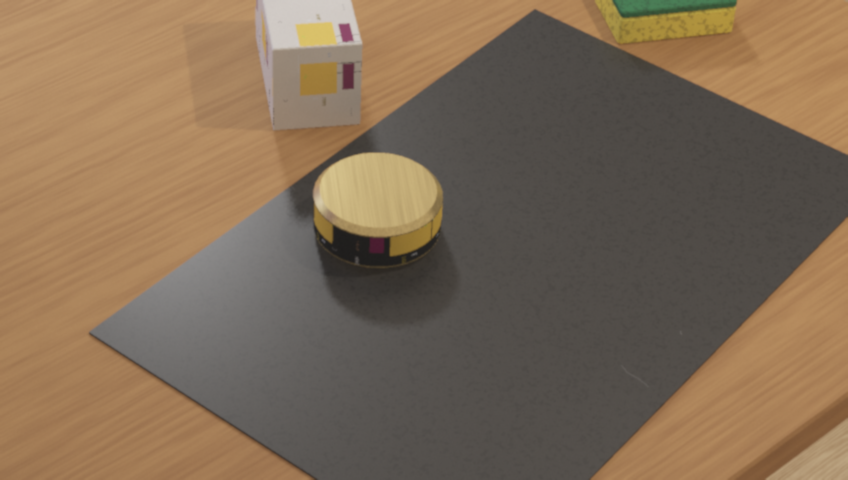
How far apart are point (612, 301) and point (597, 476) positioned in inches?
5.92

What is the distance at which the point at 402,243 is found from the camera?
1209 mm

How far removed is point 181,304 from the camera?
46.86 inches

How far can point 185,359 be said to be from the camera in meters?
1.154

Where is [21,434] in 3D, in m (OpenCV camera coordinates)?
(-0.237, 0.114, 1.103)

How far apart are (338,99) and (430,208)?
0.480 feet

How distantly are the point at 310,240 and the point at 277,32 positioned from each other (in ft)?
0.517

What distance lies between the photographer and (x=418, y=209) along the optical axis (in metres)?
1.217

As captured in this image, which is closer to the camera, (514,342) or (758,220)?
(514,342)

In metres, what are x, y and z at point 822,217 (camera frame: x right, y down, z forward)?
(0.272, -0.015, 1.284)

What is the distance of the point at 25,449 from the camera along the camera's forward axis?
1095mm

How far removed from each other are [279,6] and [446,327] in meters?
0.285

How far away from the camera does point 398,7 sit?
1.455 m

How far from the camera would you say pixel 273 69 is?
51.03 inches

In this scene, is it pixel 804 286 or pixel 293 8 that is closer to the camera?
pixel 804 286

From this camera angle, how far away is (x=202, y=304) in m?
1.191

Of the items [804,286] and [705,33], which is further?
[705,33]
